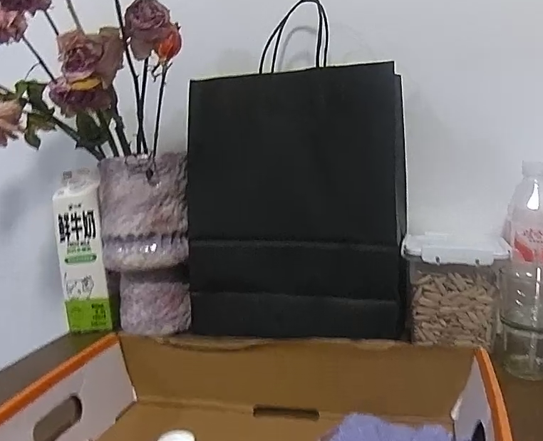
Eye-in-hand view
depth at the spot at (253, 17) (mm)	711
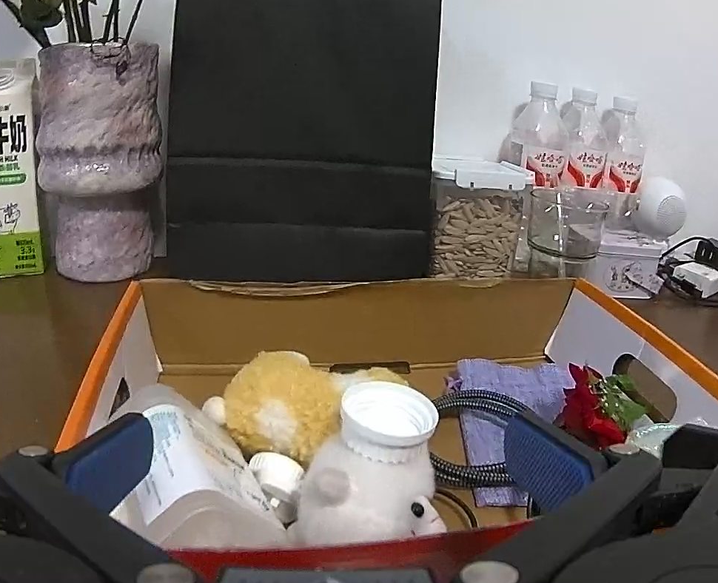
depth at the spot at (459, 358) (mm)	419
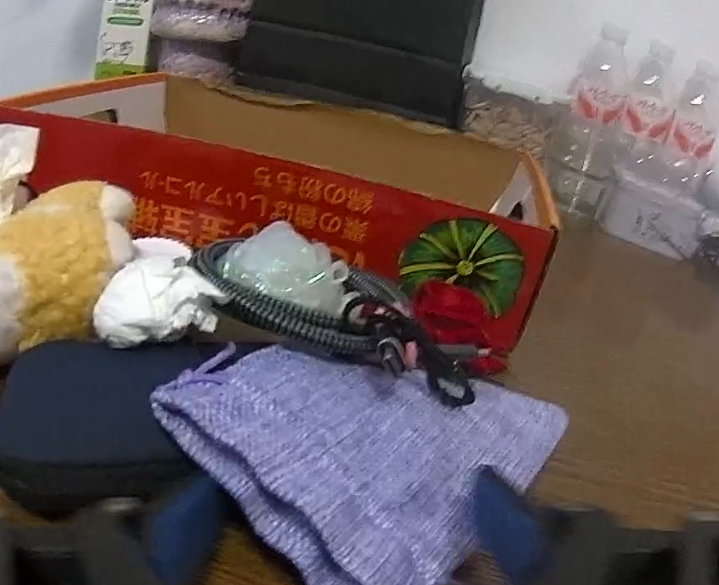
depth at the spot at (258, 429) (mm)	156
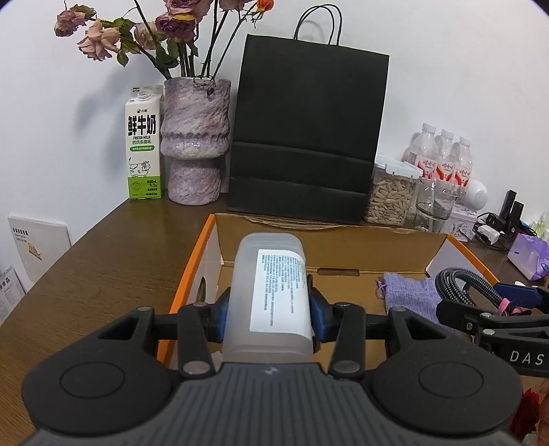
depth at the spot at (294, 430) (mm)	39
